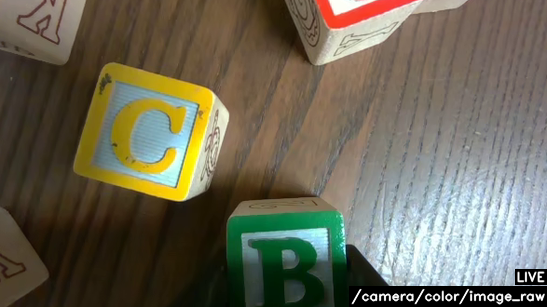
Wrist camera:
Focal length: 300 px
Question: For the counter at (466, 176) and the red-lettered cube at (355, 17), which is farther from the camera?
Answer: counter

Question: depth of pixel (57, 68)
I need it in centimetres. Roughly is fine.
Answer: 11

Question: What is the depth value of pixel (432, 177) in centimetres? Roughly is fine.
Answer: 11

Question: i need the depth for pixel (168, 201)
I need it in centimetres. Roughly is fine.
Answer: 11

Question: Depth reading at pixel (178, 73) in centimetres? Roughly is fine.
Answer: 11

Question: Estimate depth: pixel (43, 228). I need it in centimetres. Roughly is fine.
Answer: 11

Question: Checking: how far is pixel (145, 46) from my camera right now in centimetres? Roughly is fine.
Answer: 11

